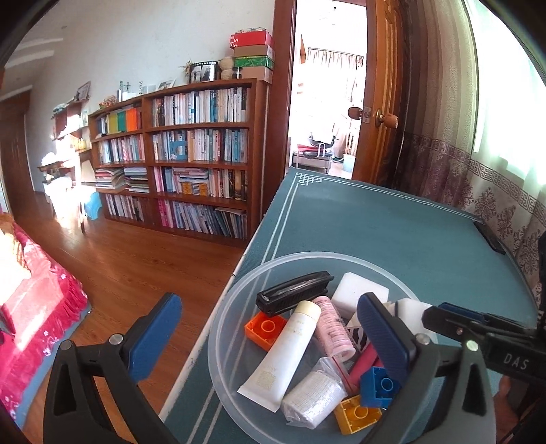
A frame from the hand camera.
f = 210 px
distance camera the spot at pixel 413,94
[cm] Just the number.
69.3

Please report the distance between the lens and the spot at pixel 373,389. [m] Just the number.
0.109

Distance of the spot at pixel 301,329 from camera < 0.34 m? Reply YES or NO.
YES

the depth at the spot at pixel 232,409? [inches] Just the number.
4.3

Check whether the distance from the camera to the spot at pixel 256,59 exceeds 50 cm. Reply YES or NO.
YES

